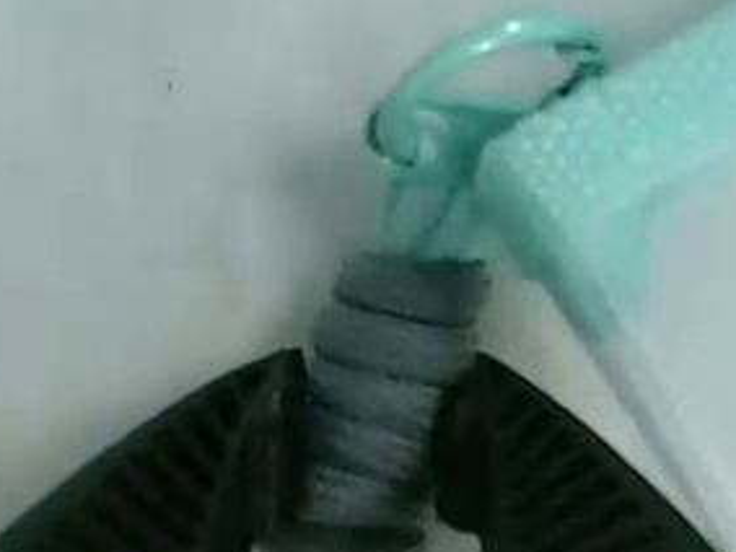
From where the picture was taken, point [169, 426] is about 0.118 metres away.
For point [115, 537] versus point [79, 257], the deeper object is point [79, 257].
From where the picture was taken, point [237, 237] is about 0.134 metres away.
Point [149, 3] is at a depth of 0.135 metres.
The range from the camera to point [574, 224] is 0.121 metres.
The depth of point [185, 356] is 0.135 metres.
